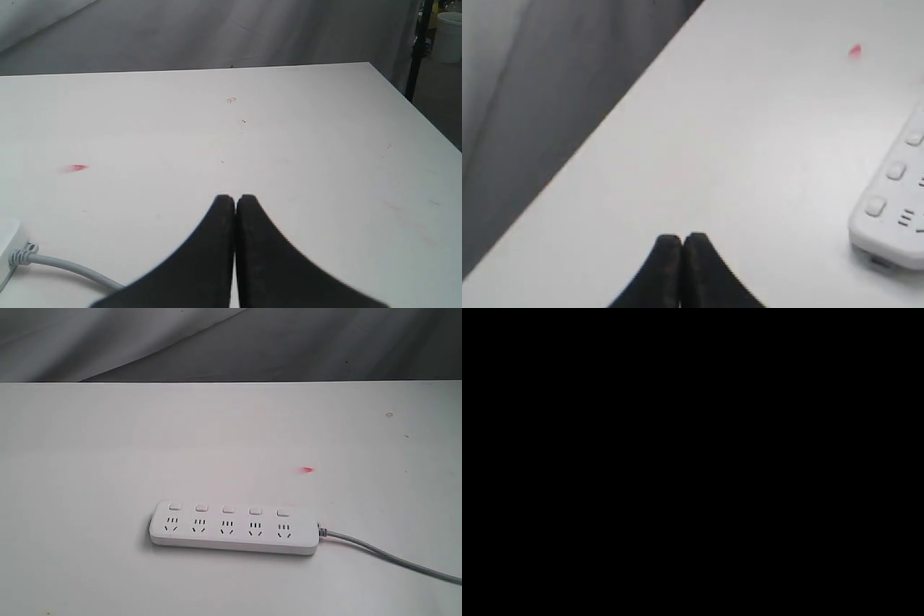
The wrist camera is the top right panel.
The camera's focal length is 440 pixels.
**Question:** Sideways, where's the power strip seen at x=919, y=177 compared to the fingertips?
**Answer:** right 21.2 cm

**Question:** I need the approach-axis distance from the fingertips to the power strip seen at x=919, y=177.
**Answer:** 26.9 cm

